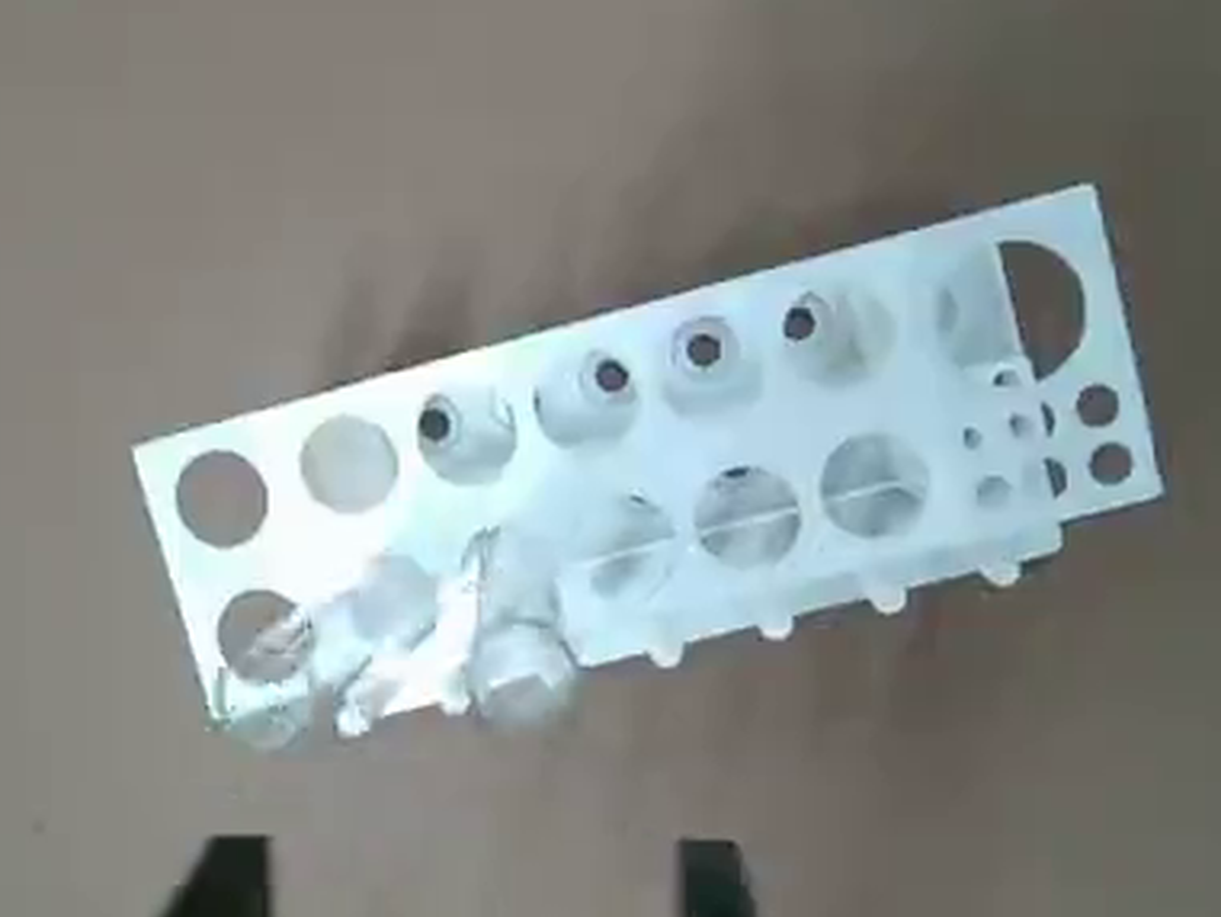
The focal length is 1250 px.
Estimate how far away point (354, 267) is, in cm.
37.1
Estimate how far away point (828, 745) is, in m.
0.378
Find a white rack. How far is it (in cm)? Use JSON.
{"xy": [632, 479], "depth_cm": 27.7}
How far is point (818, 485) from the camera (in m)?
0.272
